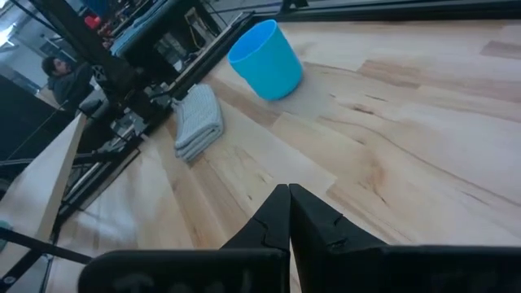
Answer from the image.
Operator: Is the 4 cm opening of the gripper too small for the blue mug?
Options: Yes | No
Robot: Yes
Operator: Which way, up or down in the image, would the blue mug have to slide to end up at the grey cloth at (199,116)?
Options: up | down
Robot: down
